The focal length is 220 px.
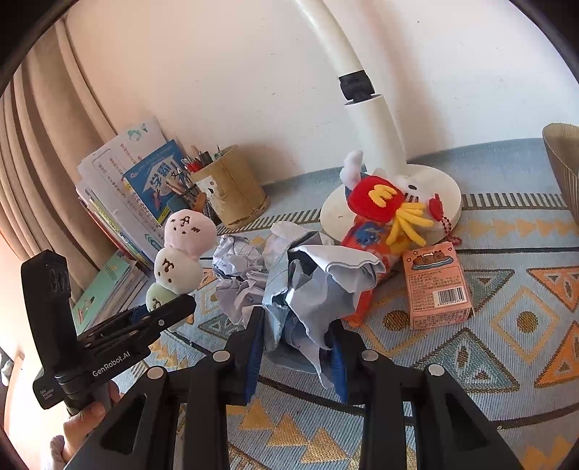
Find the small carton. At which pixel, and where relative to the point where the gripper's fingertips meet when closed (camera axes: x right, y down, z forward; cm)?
(436, 286), offset (9.0, -1.7, -1.0)

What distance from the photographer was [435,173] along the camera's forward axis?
0.673ft

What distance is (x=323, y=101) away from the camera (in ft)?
0.834

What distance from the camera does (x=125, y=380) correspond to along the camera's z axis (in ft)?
0.688

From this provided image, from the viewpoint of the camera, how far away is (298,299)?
3.63 inches

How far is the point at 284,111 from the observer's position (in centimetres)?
28.9

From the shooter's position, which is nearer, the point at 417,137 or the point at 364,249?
the point at 364,249

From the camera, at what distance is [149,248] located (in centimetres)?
40.1

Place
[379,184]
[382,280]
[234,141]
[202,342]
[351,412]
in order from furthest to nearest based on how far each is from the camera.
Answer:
[234,141], [202,342], [382,280], [379,184], [351,412]

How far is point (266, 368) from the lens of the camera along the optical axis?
0.508 ft

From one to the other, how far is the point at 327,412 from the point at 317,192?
0.296m

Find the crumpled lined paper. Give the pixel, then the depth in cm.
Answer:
(315, 286), 9.4 cm

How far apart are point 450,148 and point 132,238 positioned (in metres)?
0.565

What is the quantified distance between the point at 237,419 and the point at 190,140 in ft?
1.619

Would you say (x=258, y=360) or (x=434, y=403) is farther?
(x=258, y=360)

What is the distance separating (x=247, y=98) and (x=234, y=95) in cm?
2.8

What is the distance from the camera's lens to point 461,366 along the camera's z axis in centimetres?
9.0

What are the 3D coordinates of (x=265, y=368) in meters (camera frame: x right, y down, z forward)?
(-0.020, 0.086, 0.155)

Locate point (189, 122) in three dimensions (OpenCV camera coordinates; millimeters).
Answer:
(-210, -275, 366)
